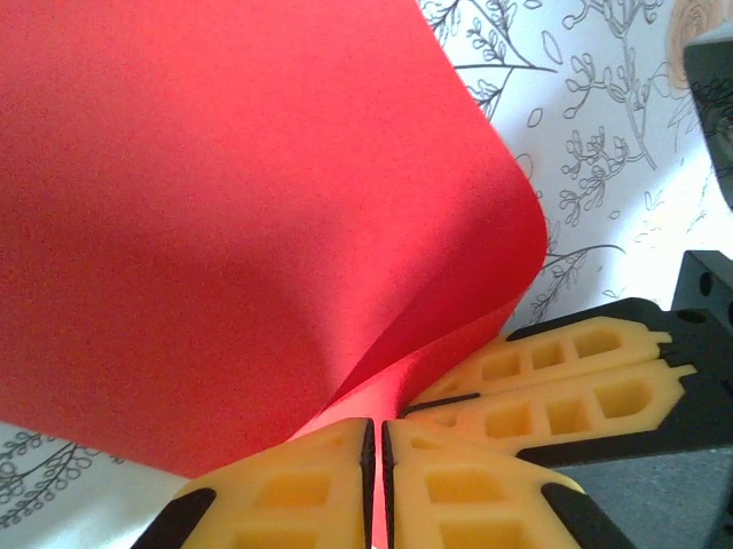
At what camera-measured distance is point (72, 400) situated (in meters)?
0.070

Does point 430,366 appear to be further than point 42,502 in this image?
Yes

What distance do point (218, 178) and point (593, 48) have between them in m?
0.111

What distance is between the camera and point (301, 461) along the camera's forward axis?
7.1 centimetres

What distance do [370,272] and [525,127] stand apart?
0.058m

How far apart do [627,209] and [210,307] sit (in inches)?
5.89

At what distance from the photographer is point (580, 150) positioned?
0.133 meters

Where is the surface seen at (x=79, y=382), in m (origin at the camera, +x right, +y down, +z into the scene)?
(-0.046, 0.017, 0.070)

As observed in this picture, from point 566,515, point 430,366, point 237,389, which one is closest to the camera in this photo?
point 566,515

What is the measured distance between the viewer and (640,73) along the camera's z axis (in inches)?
5.57

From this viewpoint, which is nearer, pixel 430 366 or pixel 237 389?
pixel 237 389

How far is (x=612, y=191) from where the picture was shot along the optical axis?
0.151 m

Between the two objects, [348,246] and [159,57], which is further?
[348,246]

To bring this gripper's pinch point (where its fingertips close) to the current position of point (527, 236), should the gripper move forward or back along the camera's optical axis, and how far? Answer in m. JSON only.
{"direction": "forward", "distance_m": 0.030}

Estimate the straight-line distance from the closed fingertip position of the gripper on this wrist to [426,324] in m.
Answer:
0.032

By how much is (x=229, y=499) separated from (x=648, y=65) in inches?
6.64

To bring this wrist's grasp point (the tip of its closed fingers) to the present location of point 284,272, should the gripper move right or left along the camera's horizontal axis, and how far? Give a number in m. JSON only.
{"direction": "left", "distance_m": 0.018}

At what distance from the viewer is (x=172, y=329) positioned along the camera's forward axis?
0.077 m

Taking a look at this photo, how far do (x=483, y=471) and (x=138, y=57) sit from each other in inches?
3.13

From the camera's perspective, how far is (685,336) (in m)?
0.099

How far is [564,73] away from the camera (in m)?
0.119

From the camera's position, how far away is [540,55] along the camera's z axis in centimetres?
11.2

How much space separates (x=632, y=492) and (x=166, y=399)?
0.085 m

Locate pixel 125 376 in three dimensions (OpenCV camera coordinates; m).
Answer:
(-0.041, 0.017, 0.074)

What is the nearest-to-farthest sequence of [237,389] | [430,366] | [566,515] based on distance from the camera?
[566,515]
[237,389]
[430,366]

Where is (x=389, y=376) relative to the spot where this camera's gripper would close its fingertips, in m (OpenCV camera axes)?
(0.003, -0.009, 0.018)

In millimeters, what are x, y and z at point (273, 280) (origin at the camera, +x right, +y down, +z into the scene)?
(-19, 1, 86)
